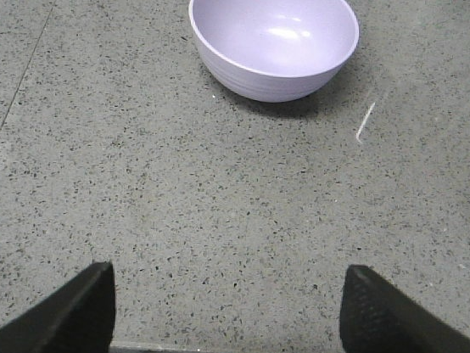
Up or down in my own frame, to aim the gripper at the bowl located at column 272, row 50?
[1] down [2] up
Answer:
[2]
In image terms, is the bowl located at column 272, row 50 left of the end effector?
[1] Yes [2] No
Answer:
[2]
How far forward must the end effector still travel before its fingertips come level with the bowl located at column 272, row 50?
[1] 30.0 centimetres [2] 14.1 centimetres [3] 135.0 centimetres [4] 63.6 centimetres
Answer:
[1]
